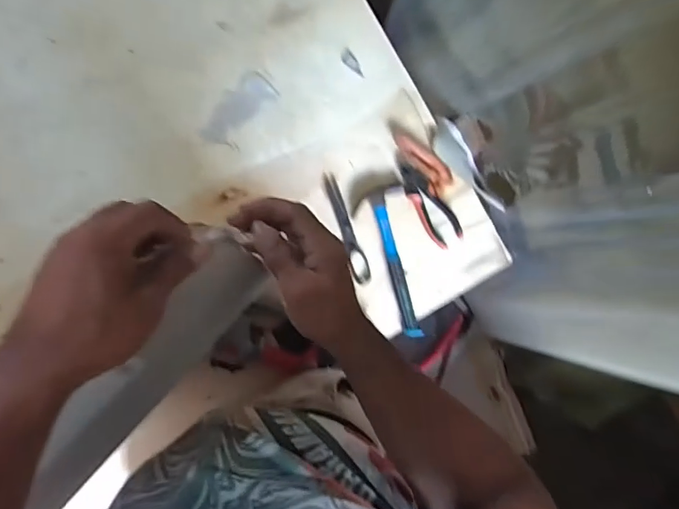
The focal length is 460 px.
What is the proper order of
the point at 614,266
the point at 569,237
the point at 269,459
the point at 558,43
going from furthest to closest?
the point at 569,237 → the point at 614,266 → the point at 558,43 → the point at 269,459

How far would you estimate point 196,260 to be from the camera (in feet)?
1.10

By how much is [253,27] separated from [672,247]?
76.3 centimetres

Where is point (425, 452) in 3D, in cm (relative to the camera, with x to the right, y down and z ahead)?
(7.6, 17.3, 41.0)

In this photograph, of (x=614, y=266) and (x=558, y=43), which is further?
(x=614, y=266)

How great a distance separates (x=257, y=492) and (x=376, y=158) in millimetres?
625

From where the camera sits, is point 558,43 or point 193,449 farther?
point 558,43

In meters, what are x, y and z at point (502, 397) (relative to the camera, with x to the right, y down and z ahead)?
(0.478, 0.418, 1.358)

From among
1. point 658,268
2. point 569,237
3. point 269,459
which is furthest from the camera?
point 569,237

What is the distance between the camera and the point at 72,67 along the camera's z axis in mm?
809

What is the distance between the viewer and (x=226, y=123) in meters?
0.83

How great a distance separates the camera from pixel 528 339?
101.6cm

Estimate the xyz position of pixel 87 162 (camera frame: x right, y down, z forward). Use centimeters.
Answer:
(-43.5, -16.0, 81.4)

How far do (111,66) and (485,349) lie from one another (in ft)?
3.83

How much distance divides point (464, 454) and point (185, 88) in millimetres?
747

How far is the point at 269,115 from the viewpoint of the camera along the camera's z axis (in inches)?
32.80

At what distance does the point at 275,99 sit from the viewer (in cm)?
83.6

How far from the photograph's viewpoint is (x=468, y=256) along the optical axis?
84.5cm

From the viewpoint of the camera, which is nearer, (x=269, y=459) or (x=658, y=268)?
(x=269, y=459)

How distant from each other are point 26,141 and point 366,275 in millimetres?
626

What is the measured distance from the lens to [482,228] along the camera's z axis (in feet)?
2.75

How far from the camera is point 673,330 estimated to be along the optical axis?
0.65m

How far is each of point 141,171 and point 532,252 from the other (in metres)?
0.75
